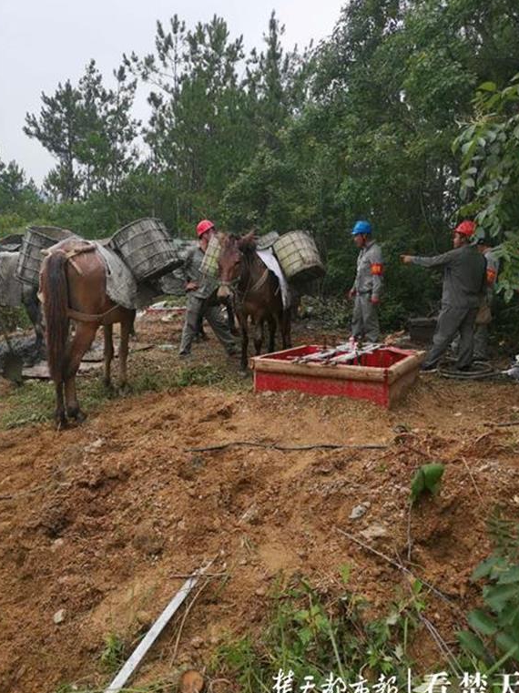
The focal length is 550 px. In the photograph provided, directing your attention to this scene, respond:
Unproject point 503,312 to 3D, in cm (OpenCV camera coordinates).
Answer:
(420, -58, 952)

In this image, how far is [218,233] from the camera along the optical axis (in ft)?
24.2

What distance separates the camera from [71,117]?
28.3m

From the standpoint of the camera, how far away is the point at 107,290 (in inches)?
223

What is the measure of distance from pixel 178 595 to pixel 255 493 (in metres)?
1.02

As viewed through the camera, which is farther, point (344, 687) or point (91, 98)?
point (91, 98)

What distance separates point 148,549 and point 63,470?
1.31m

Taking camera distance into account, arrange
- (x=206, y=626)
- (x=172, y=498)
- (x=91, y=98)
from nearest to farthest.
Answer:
(x=206, y=626)
(x=172, y=498)
(x=91, y=98)

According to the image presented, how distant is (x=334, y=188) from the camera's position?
12.0 m

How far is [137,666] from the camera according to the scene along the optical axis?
2.33 metres

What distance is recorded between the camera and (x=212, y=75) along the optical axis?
20659 mm

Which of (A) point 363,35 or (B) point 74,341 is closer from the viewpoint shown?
(B) point 74,341

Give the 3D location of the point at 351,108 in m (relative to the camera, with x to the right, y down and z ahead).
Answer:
(1.77, -4.55, 10.61)

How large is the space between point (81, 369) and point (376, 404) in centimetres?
494

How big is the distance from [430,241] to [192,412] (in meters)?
7.80

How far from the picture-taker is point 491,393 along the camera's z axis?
237 inches

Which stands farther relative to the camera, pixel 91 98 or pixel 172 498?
pixel 91 98

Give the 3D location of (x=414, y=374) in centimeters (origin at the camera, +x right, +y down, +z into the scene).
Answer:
(158, 29, 562)

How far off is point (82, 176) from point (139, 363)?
20.9 meters

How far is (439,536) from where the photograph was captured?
2853 mm

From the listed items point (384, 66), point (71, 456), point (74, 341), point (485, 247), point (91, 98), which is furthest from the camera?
point (91, 98)

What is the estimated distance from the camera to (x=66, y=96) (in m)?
27.9

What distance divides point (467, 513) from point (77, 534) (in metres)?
2.25
